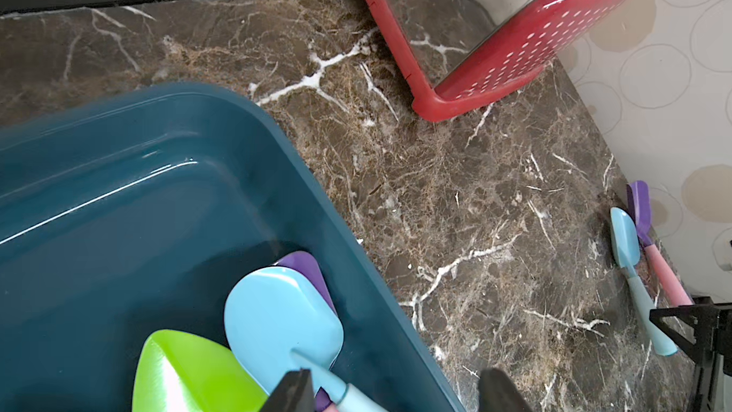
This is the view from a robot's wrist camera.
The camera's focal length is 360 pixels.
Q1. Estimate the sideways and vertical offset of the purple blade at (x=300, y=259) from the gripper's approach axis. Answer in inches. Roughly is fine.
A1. Move the gripper 3 in to the left and 3 in down.

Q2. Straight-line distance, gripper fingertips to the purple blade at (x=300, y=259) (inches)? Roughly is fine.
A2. 7 in away.

